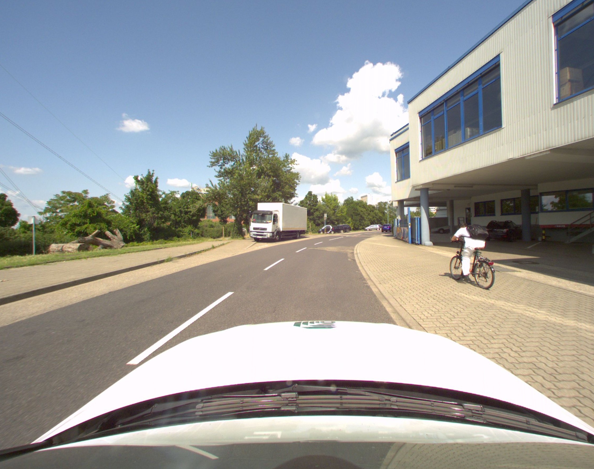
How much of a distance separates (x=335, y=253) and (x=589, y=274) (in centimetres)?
953

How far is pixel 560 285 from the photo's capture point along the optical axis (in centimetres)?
573

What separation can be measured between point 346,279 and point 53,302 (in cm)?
656

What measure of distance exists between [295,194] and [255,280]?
23211 mm

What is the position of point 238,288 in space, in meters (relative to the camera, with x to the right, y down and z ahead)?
(-1.43, 1.30, 6.46)

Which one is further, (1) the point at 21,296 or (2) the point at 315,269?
(2) the point at 315,269

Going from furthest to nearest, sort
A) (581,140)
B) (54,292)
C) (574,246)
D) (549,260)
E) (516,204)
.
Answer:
1. (516,204)
2. (574,246)
3. (549,260)
4. (581,140)
5. (54,292)

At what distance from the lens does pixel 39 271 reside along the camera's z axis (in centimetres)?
823

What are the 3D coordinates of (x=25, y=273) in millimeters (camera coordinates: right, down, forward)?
(-7985, 1108, 8080)

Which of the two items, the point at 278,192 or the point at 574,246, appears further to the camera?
the point at 278,192

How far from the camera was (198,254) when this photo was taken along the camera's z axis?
13970 mm

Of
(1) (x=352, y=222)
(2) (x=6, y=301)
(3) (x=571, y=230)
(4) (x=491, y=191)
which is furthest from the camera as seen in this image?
(1) (x=352, y=222)

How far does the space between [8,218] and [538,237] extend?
200ft

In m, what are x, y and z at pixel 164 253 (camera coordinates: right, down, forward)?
(-6.68, 0.94, 13.48)

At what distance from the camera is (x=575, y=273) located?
7352mm

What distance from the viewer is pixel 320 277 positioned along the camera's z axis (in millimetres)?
7609

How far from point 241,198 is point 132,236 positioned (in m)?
15.0

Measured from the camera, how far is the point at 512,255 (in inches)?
459

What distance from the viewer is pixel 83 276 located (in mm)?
7441

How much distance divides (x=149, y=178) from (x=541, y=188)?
3952 cm

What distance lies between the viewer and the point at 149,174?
107 feet

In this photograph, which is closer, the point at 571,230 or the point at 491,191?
the point at 571,230

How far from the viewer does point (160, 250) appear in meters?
15.3
